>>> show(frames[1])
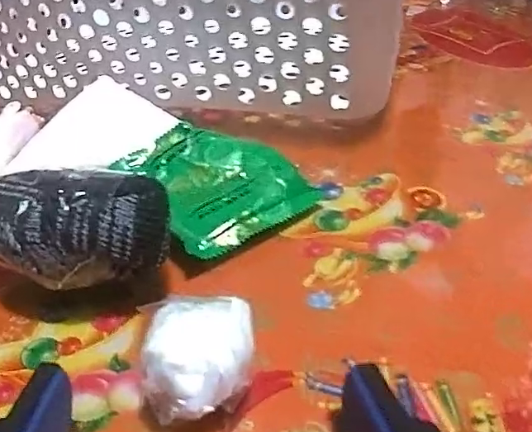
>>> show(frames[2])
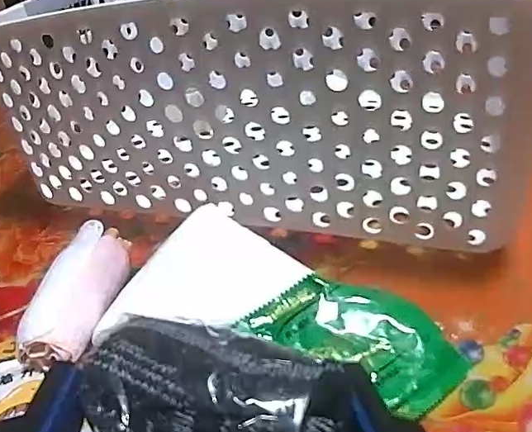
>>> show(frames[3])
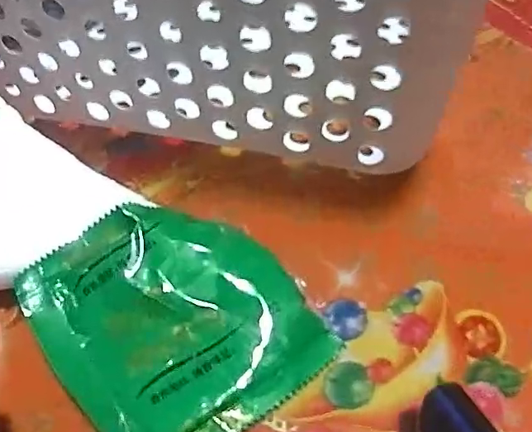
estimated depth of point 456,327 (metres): 0.140
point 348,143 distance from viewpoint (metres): 0.151
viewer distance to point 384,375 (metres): 0.130
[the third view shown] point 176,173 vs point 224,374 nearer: point 224,374
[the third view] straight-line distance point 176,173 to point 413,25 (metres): 0.097
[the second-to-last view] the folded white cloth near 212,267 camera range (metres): 0.193
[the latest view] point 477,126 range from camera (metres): 0.198
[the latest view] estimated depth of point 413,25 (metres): 0.114
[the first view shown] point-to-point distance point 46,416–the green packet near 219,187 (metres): 0.118
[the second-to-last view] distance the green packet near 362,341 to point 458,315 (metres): 0.053
